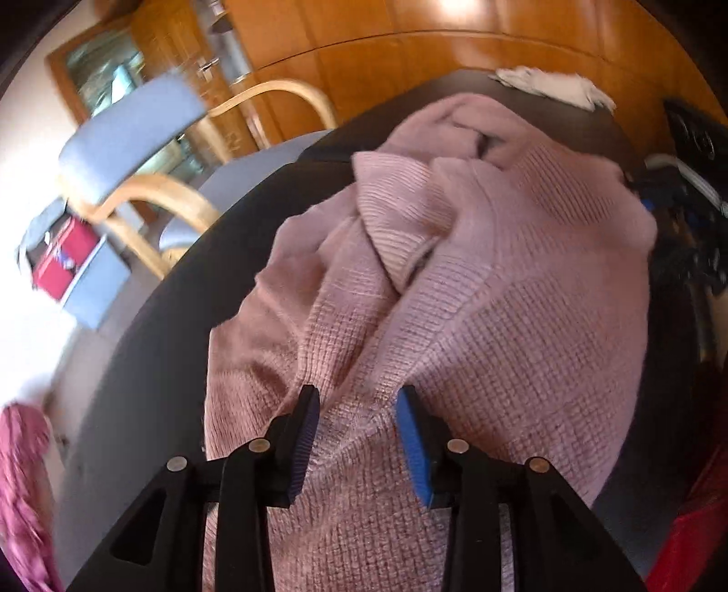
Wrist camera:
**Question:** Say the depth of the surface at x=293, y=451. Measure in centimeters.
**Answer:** About 7.8 cm.

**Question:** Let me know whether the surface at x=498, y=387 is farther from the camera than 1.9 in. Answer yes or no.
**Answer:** yes

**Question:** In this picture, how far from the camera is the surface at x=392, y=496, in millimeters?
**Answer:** 90 mm or so.

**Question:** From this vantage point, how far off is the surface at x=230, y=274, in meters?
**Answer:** Looks like 0.267 m.

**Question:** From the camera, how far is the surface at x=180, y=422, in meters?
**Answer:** Roughly 0.192 m.

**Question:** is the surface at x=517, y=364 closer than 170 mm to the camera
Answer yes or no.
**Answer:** yes

